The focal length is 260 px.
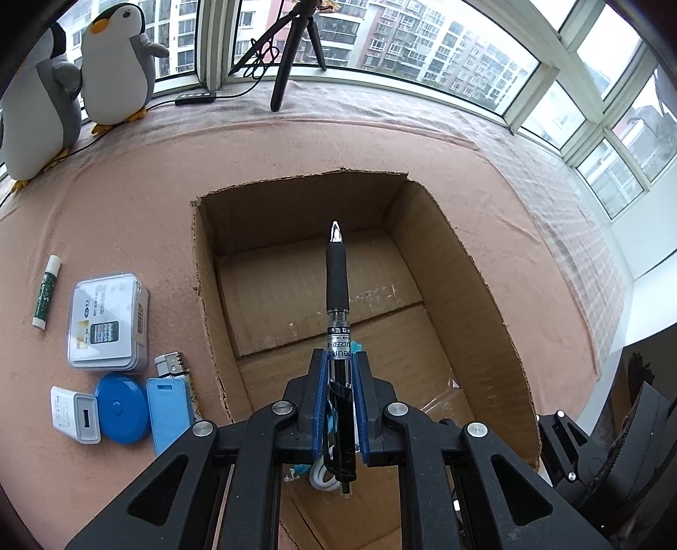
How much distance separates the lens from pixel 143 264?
0.556 feet

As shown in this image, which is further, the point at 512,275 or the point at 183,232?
the point at 512,275

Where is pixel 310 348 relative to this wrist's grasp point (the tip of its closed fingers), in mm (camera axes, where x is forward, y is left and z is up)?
(44, 20, -6)

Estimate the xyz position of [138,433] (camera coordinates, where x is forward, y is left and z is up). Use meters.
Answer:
(0.110, 0.130, -0.093)

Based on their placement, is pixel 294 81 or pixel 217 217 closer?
pixel 217 217

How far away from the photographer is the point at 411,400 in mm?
175

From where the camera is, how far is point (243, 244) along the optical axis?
0.606 feet

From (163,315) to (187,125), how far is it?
26.9cm

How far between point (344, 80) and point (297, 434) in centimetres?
57.5

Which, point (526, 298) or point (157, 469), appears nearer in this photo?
point (157, 469)

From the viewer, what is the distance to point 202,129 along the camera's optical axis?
256 mm

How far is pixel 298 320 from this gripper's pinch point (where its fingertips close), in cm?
5.8

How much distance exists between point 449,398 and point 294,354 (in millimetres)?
127

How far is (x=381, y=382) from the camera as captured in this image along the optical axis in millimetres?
95

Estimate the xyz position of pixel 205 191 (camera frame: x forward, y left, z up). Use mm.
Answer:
(215, 129, 93)

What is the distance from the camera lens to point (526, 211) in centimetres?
36.9

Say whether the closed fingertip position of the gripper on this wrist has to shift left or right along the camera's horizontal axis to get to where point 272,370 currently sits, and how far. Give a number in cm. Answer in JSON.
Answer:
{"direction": "left", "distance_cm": 4.4}

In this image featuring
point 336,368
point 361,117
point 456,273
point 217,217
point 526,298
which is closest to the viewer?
point 336,368

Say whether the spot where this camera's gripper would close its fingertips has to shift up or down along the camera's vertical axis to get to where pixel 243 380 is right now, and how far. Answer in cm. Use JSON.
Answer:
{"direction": "down", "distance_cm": 2.5}

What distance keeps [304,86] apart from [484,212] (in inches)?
14.96

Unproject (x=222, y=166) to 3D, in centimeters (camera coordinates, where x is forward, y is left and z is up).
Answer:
(23.4, 12.4, 12.8)

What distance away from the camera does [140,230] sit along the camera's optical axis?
18.1 centimetres

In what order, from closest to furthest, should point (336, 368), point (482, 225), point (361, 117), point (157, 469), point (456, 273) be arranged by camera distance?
1. point (157, 469)
2. point (336, 368)
3. point (456, 273)
4. point (482, 225)
5. point (361, 117)

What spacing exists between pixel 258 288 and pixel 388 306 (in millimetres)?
100

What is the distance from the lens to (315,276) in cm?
19.8

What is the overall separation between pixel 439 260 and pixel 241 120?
1.003 feet

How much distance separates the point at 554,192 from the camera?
1.686 ft
